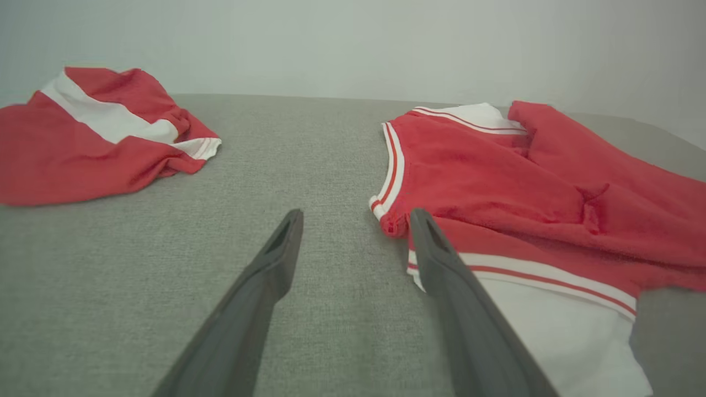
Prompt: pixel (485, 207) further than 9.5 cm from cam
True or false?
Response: true

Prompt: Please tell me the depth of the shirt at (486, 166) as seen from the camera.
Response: 24.8 cm

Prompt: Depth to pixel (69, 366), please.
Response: 13.0 cm

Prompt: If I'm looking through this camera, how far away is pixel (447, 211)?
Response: 20.2 cm

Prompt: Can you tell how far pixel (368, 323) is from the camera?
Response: 15.7 cm

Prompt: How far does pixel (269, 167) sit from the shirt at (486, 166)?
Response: 20.3 cm

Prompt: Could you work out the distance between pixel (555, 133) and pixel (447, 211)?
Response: 15.9 cm

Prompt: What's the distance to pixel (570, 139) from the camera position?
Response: 25.3 cm

